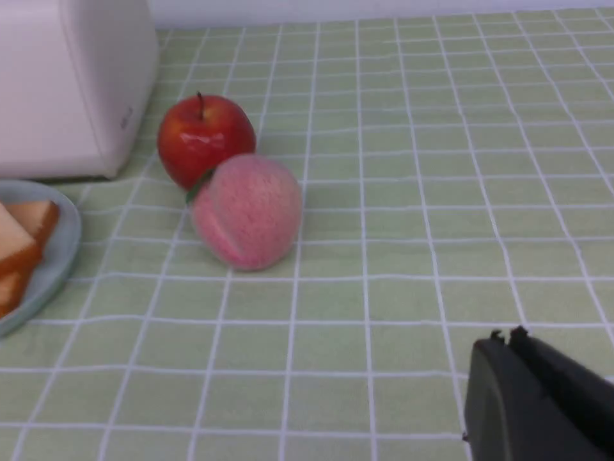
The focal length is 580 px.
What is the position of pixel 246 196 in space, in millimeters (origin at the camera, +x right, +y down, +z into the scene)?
(-39, -21, 369)

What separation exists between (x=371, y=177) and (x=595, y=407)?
40.3 cm

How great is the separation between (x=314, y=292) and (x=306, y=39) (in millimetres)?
416

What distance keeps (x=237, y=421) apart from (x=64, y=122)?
0.272 m

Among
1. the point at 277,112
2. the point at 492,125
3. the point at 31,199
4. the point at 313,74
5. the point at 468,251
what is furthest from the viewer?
the point at 313,74

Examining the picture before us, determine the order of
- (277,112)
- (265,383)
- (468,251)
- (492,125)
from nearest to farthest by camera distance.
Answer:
(265,383) → (468,251) → (492,125) → (277,112)

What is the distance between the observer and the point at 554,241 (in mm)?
409

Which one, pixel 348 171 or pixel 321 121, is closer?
pixel 348 171

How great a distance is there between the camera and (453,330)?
1.163 ft

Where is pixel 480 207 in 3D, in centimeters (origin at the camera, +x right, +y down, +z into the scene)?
(13.0, -1.7, 44.3)

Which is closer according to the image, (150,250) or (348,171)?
(150,250)

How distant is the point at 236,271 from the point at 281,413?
0.120 metres

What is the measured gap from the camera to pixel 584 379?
95 millimetres

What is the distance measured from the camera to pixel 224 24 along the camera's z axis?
2.476 ft

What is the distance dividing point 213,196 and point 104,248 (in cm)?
11.3

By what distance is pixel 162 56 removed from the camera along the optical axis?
27.36 inches

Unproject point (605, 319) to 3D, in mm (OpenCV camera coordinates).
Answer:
(177, 53, 355)

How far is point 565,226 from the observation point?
420 millimetres

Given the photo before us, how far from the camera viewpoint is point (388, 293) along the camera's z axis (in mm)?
382

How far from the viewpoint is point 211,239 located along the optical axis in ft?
1.255

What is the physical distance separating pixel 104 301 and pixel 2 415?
9.5cm

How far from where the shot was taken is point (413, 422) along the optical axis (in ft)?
1.013

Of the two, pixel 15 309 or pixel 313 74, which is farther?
pixel 313 74
